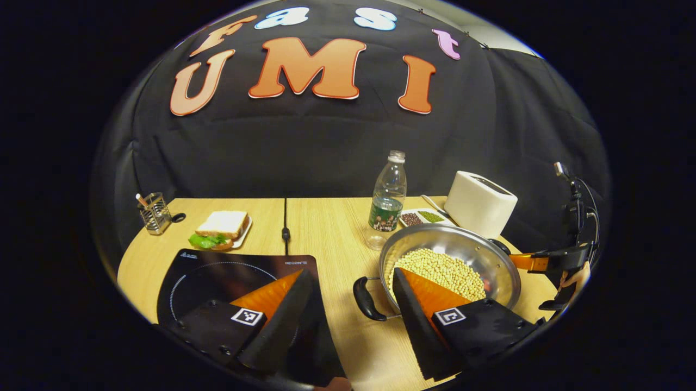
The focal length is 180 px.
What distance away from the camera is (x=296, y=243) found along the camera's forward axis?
1.153ft

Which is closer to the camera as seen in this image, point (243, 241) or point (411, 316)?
point (411, 316)

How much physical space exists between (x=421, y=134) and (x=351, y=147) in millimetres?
289

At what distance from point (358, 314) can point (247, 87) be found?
2.359 ft

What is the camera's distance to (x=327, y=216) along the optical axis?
46.9 cm

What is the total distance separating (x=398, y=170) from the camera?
297 mm

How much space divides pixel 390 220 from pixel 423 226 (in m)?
0.070

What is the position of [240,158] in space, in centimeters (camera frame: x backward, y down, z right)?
(-50.9, -15.0, -36.9)

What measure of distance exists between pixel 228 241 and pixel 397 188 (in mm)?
357

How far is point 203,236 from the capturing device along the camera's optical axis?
269 millimetres

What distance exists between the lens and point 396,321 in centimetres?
19.2

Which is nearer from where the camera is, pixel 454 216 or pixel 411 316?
pixel 411 316

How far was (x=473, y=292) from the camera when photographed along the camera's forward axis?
0.207m

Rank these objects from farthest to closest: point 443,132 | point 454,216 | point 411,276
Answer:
point 443,132
point 454,216
point 411,276

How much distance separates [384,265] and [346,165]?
45.4cm

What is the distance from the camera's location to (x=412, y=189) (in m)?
0.738

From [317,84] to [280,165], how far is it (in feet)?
1.097

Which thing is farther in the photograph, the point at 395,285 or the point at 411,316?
the point at 395,285

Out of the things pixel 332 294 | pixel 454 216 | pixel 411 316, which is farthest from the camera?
pixel 454 216

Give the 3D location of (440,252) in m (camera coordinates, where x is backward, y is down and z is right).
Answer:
(-0.316, 0.137, 0.199)

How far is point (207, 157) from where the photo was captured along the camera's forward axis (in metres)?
0.472

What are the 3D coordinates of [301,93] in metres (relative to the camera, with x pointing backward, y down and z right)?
(-0.446, -0.372, -0.144)

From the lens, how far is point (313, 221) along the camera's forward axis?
1.440ft
